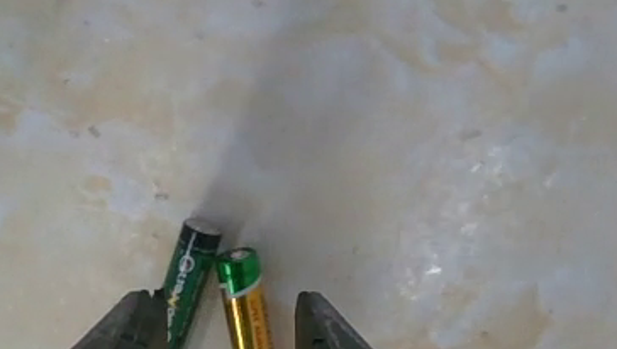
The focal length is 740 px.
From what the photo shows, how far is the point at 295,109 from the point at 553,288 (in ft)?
0.249

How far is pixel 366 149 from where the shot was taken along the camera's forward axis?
0.174 metres

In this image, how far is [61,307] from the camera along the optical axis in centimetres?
18.2

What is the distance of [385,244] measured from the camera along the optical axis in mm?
179

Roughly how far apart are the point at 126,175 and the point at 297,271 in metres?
0.048

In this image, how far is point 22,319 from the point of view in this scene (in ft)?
0.600

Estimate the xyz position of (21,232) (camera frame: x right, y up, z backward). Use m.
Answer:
(-0.072, -0.015, -0.178)

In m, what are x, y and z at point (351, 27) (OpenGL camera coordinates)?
(0.009, 0.033, -0.168)

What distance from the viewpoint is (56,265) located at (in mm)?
180

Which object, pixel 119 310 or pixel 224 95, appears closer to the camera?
pixel 119 310

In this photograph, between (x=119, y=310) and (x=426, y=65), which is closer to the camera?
(x=119, y=310)

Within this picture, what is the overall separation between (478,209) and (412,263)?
20mm

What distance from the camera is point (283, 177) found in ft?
0.575

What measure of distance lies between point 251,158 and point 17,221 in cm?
6.1

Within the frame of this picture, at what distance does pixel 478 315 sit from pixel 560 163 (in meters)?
0.041

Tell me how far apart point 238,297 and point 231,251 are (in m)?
0.012

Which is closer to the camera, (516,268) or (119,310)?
(119,310)

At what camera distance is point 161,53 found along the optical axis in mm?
169

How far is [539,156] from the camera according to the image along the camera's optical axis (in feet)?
0.572

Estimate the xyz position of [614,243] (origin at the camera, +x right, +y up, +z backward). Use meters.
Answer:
(0.072, -0.016, -0.179)

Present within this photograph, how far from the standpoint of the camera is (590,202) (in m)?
0.177
